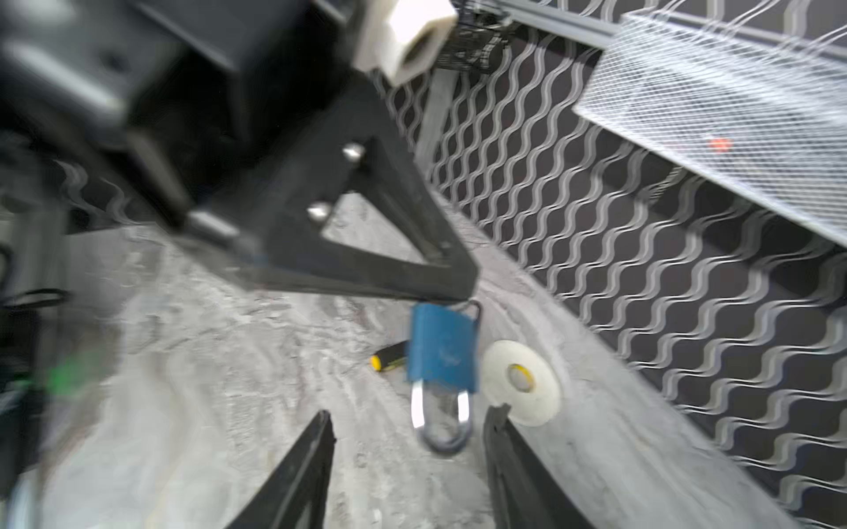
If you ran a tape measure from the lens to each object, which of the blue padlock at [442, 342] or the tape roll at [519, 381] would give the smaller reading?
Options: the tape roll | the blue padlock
the blue padlock
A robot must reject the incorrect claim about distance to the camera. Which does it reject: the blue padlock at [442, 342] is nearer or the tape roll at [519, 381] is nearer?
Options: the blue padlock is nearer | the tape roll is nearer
the tape roll is nearer
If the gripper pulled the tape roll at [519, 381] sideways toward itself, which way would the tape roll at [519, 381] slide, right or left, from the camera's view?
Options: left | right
left
